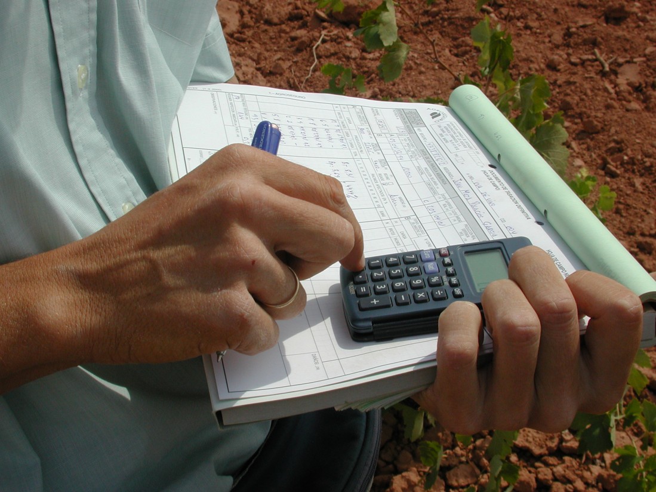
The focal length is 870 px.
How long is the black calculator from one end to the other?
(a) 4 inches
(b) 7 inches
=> a
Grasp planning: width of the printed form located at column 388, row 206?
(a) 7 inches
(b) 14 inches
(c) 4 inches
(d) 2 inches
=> a
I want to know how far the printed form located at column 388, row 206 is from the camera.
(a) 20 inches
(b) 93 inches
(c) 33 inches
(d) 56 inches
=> a
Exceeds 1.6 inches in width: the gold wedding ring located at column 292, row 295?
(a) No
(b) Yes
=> a
